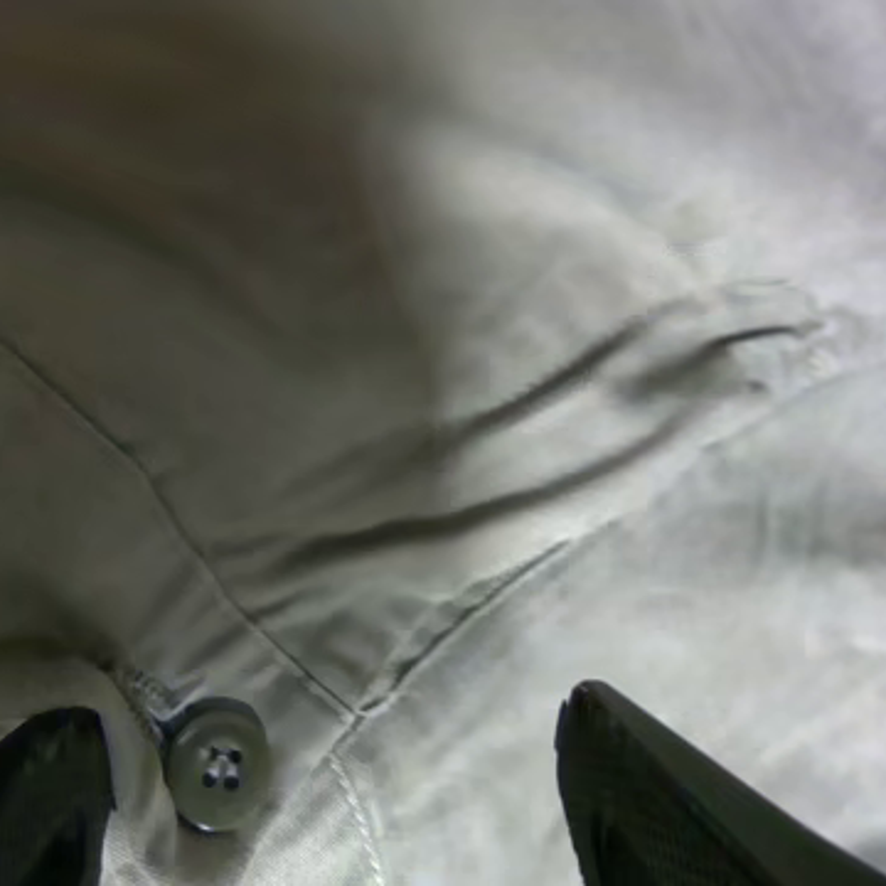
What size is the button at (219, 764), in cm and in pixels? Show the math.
Physical span ≈ 2.1 cm
Edges: (219, 700), (219, 830)
Span in pixels = 830 − 700 = 130 px
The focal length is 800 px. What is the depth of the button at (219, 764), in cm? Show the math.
Distance from the camera = focal length × physical span / span in pixels = 800 × 2.1 / 130 = 12.9 cm
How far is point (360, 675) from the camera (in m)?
0.132
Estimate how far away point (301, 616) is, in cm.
12.5
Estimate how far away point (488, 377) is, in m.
0.138
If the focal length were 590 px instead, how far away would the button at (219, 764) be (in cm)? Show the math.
Distance from the camera = focal length × physical span / span in pixels = 590 × 2.1 / 130 = 9.5 cm
